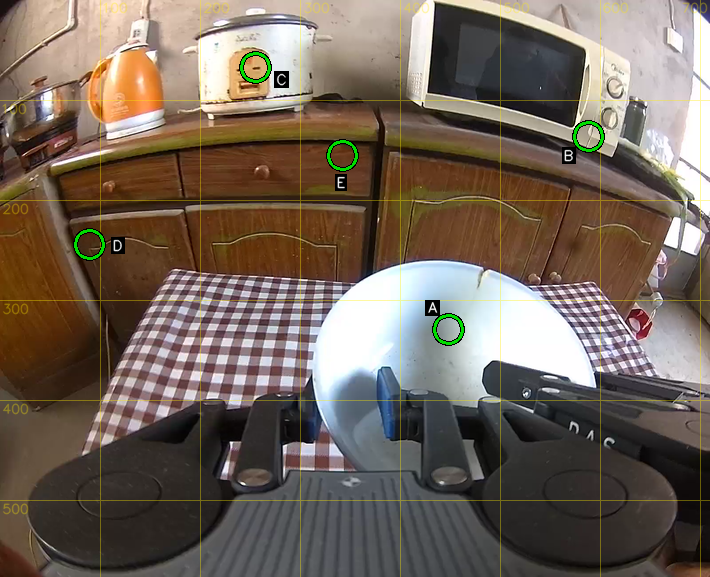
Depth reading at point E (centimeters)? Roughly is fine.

53 centimeters

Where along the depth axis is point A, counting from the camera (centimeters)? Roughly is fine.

18 centimeters

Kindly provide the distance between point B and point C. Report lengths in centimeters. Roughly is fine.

70 centimeters

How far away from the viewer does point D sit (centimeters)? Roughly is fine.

64 centimeters

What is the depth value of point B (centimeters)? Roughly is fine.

50 centimeters

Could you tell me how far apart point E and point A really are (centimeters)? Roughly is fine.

45 centimeters

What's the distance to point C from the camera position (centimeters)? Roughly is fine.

51 centimeters

